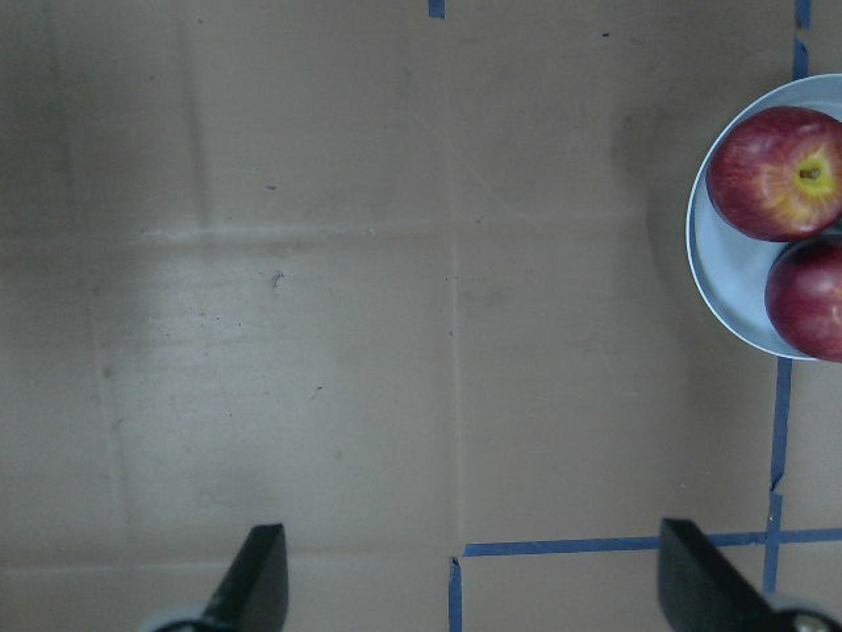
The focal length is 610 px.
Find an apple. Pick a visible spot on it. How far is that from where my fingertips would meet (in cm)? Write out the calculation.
Where the fingertips would meet: at (470, 540), depth ≈ 16.0 cm
Apple: at (776, 167), depth ≈ 33.9 cm
Forward = object depth − fingertip depth = 33.9 − 16.0 = 17.9 cm
Right of the fingertips ≈ 18.4 cm
Down from the fingertips ≈ -14.1 cm
Total distance = √(forward² + right² + down²) = √(17.9² + 18.4² + (-14.1)²) = 29.3 cm
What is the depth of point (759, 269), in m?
0.409
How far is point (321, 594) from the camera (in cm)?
45.5
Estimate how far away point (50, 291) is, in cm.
41.7
